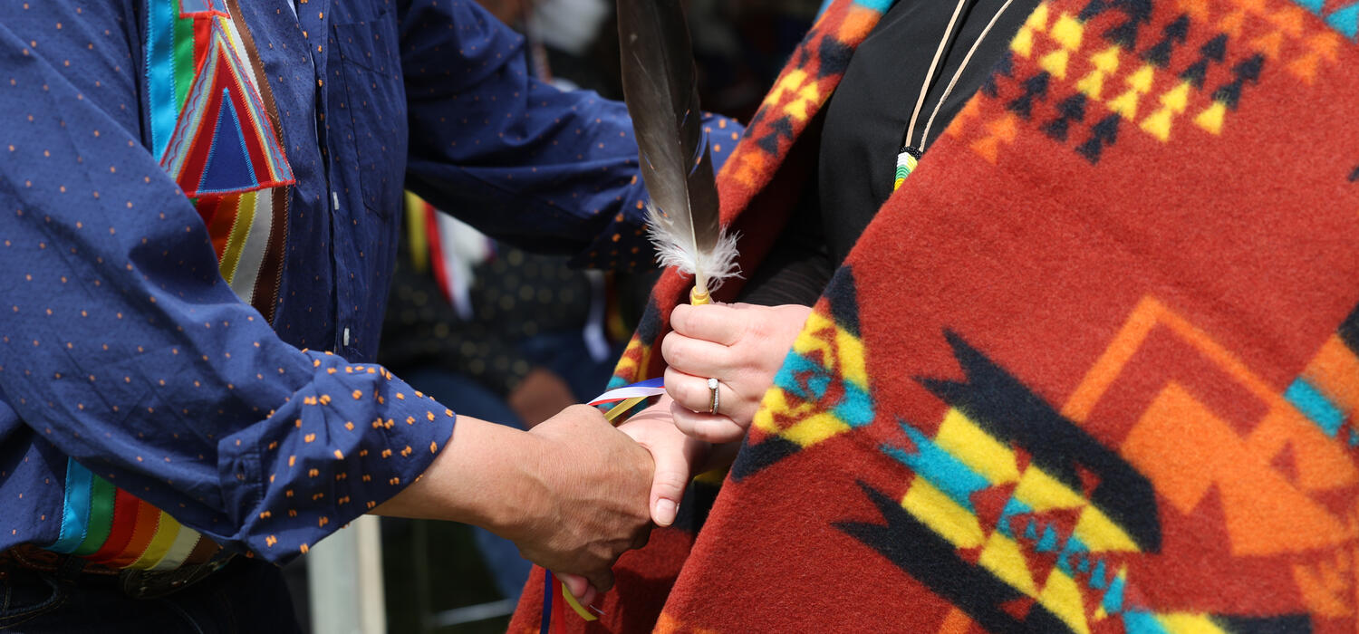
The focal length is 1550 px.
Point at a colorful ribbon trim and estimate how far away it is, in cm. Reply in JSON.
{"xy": [119, 525], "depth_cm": 93.1}
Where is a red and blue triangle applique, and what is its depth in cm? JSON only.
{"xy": [225, 130], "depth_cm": 90.7}
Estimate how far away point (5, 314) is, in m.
0.82
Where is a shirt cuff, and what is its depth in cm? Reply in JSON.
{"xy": [326, 456], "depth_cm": 85.4}
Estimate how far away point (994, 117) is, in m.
0.90
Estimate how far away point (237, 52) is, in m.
0.93
